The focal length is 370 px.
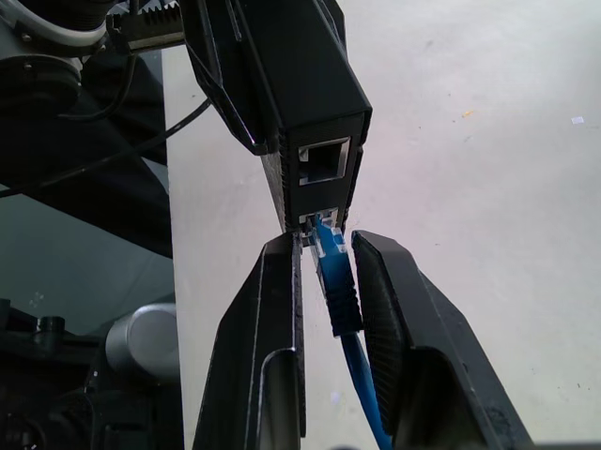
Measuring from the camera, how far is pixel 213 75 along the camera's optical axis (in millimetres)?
90

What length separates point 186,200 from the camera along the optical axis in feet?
1.003

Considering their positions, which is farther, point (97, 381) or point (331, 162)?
point (97, 381)

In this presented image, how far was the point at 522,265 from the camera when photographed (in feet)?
0.650

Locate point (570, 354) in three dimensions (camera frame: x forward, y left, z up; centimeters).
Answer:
(17.3, -13.0, -6.2)

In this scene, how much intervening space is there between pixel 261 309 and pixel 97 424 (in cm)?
34.5

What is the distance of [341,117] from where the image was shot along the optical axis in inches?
2.96

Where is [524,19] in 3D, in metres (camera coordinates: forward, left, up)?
(0.272, -0.170, 0.153)

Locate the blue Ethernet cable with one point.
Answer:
(335, 282)

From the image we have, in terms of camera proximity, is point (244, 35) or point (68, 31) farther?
point (68, 31)

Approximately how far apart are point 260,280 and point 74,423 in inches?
13.61

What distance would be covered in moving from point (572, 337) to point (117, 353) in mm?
383

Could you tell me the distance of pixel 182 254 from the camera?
0.280 m

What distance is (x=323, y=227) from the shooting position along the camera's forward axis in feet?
0.347

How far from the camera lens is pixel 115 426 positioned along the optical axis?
0.331 metres

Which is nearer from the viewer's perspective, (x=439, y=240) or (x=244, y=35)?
(x=244, y=35)

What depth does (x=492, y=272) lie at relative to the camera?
202 mm

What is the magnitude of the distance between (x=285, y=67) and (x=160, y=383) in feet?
1.286
